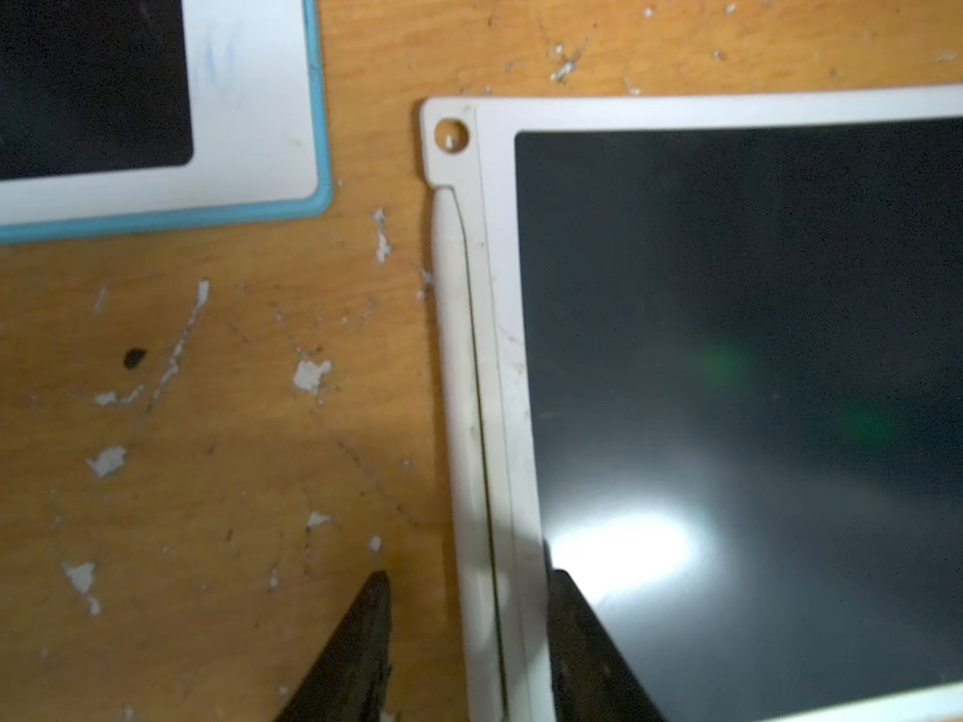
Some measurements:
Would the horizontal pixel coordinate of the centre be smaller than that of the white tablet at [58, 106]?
no

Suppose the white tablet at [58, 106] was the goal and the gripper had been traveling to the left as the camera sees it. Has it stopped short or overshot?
stopped short

